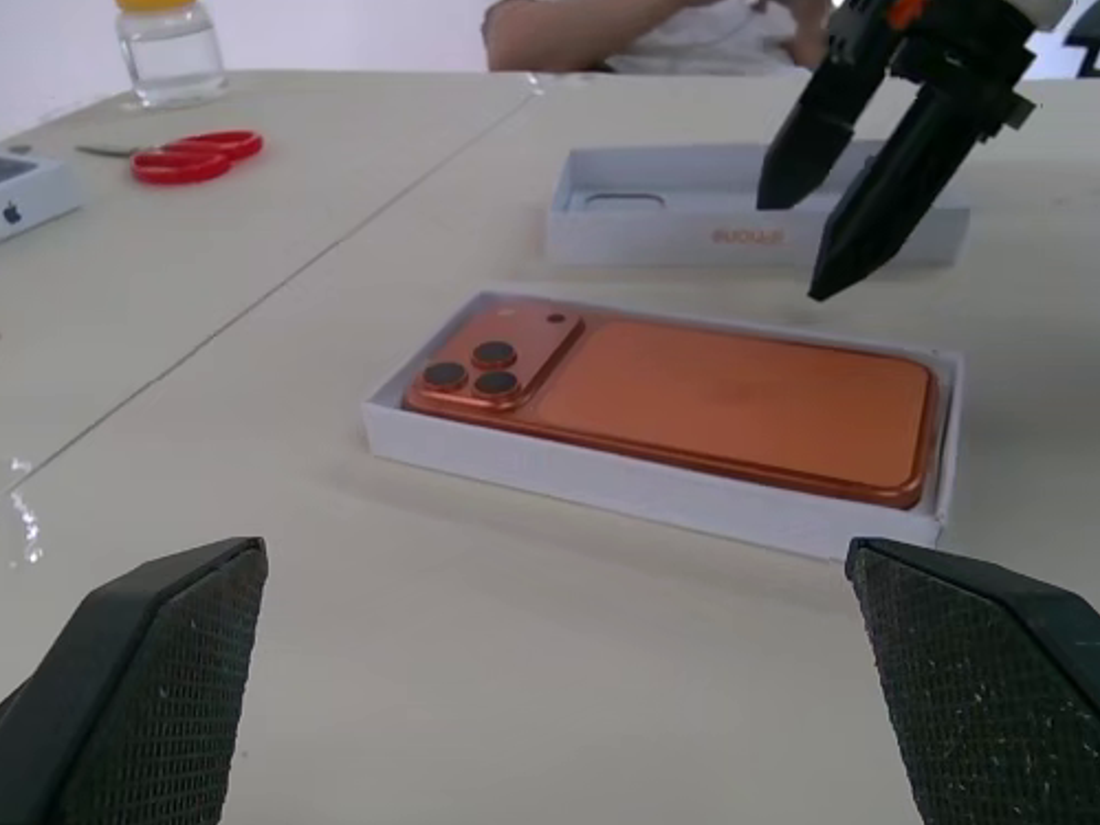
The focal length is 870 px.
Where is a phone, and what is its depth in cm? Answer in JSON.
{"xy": [793, 414], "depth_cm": 25.1}
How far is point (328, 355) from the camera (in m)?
0.343
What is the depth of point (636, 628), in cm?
21.5
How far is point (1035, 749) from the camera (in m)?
0.069
